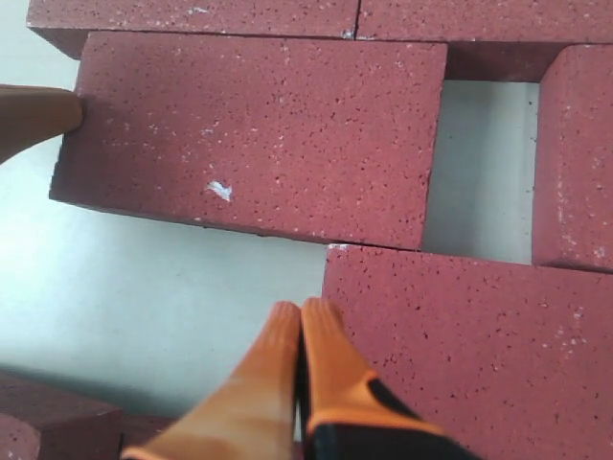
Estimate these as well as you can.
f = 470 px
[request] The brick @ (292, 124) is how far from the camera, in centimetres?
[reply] 27.9 centimetres
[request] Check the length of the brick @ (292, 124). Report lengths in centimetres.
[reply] 22.1 centimetres
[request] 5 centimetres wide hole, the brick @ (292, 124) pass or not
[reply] nope
